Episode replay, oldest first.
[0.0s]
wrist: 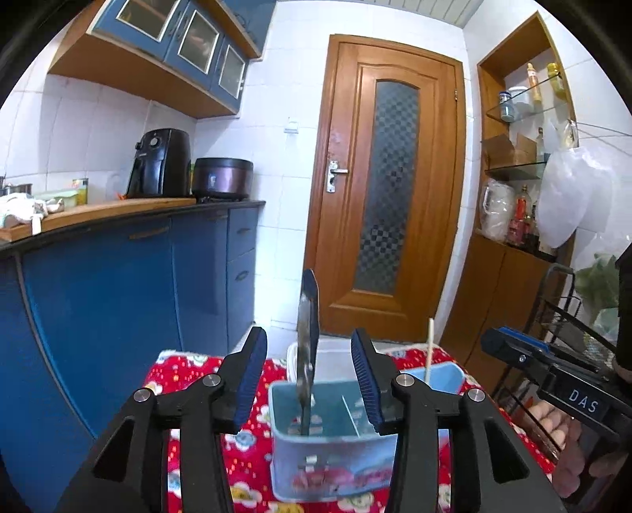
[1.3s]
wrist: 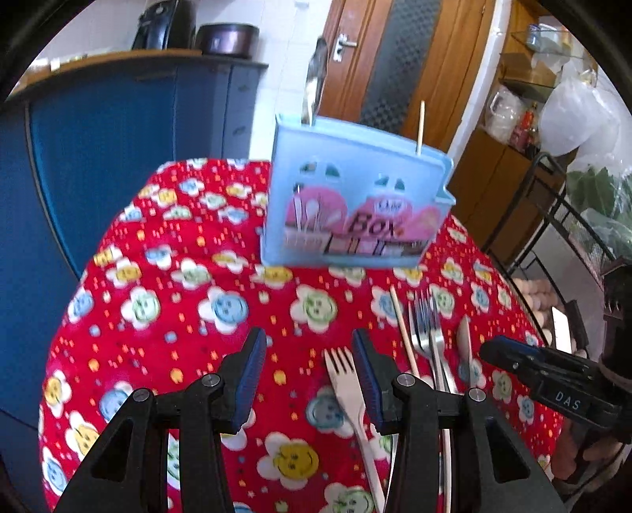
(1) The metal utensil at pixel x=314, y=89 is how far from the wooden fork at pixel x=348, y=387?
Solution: 0.25 m
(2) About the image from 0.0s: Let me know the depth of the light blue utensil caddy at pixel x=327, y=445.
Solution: 0.13 m
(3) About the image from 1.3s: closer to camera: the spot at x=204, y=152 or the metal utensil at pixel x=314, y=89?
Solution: the metal utensil at pixel x=314, y=89
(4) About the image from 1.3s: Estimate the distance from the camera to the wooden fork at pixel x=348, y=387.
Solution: 0.16 m
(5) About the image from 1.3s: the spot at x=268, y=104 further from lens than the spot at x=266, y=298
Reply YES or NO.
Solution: YES
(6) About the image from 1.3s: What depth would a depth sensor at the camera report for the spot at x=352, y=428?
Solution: 0.14 m
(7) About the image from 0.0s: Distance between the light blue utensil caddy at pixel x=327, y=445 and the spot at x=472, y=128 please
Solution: 1.64 m
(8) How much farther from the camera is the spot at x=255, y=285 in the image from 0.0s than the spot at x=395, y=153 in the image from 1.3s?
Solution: 1.32 m
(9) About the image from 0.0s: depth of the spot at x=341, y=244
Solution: 1.35 m
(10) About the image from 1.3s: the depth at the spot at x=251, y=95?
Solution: 1.02 m
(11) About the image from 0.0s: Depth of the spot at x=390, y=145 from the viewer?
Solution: 1.17 m
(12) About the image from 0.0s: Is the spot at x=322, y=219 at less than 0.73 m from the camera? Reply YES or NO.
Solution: NO
